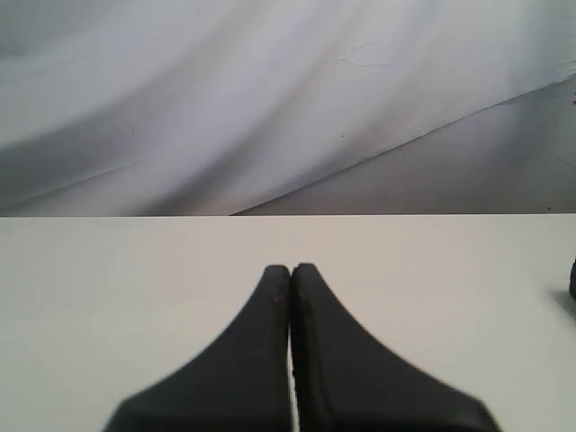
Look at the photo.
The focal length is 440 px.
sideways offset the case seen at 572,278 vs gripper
Right by 283 mm.

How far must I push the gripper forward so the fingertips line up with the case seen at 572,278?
Approx. 288 mm.

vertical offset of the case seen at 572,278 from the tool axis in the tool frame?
Down by 161 mm.

